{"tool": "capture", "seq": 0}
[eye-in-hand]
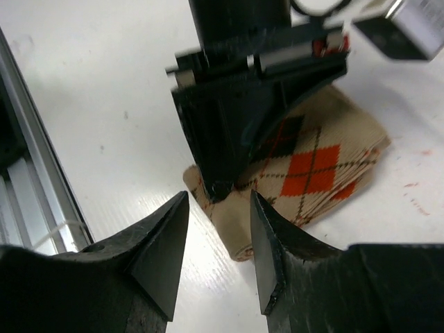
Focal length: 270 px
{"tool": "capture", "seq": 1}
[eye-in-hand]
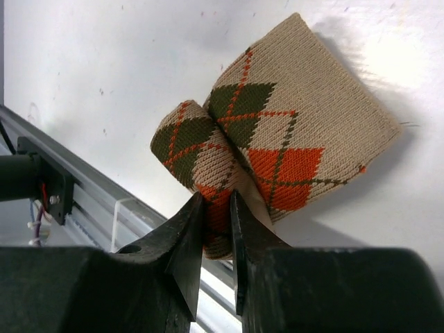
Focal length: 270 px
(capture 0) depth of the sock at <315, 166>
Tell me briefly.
19.1 cm from the camera.

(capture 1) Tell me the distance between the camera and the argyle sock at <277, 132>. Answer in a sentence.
It's 12.3 cm away.

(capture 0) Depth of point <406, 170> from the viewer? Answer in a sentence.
That's 19.3 cm.

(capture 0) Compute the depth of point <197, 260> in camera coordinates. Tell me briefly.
20.8 cm from the camera.

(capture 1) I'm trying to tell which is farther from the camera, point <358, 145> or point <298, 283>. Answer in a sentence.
Point <358, 145> lies farther out.

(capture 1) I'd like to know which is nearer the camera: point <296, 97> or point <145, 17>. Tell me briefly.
Closer: point <296, 97>

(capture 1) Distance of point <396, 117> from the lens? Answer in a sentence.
It's roughly 11.8 cm from the lens.

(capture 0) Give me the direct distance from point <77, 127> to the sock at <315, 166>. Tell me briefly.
~24.6 cm

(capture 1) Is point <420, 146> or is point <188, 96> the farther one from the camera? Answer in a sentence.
The farther one is point <188, 96>.

